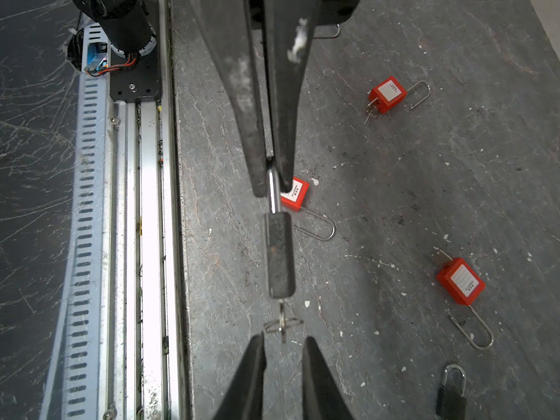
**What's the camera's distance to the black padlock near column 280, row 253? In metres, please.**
0.088 metres from the camera.

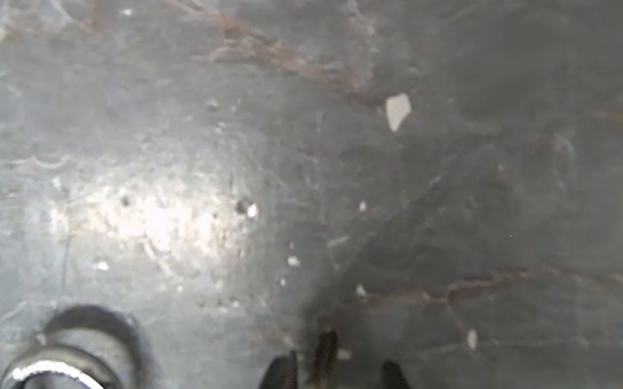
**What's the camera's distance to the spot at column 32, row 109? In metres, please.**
0.097 metres from the camera.

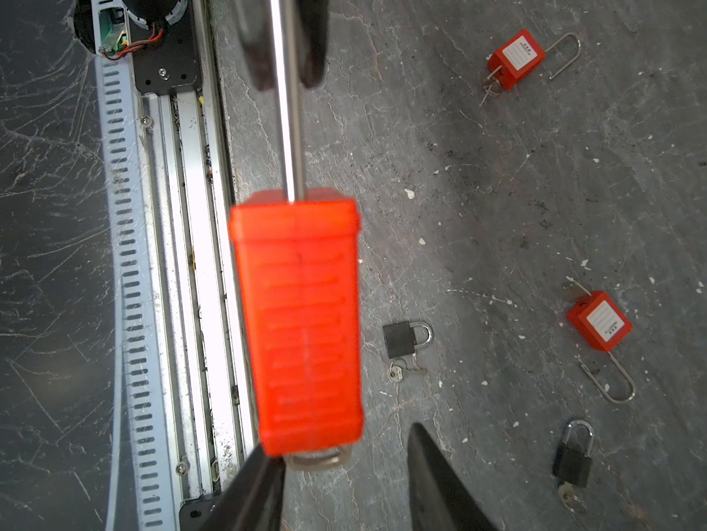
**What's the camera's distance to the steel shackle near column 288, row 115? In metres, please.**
0.049 metres from the camera.

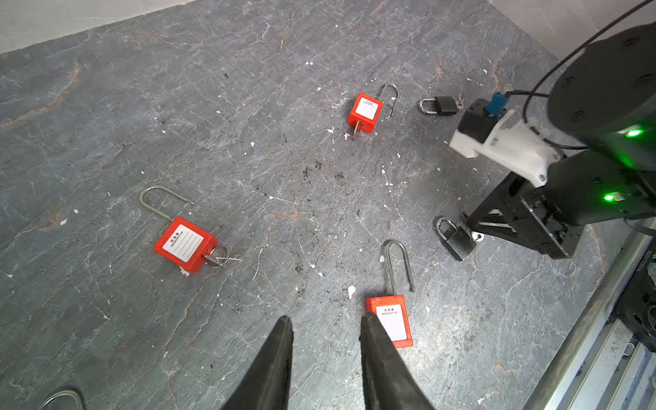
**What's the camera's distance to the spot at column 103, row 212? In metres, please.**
0.266 metres from the camera.

